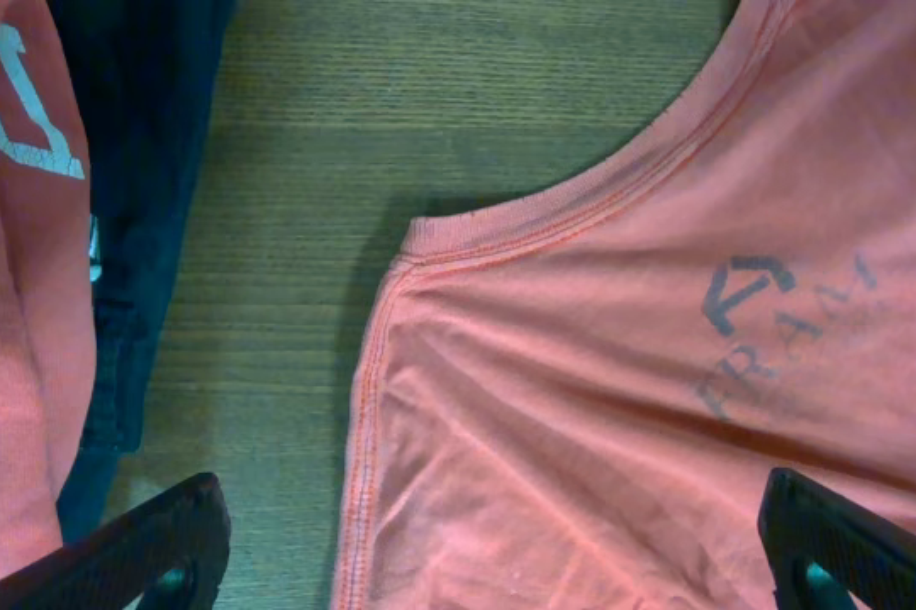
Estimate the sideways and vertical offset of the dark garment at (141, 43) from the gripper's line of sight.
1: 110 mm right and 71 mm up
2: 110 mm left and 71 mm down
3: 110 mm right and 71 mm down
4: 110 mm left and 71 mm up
4
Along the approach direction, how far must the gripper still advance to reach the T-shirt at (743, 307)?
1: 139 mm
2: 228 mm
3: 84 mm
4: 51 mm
1
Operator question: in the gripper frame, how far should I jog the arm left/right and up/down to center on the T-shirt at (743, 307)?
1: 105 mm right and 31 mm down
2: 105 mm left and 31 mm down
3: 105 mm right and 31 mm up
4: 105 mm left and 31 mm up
1
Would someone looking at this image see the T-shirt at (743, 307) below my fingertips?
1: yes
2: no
2
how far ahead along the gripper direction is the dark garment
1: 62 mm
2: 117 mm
2
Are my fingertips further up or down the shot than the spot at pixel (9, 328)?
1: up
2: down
2
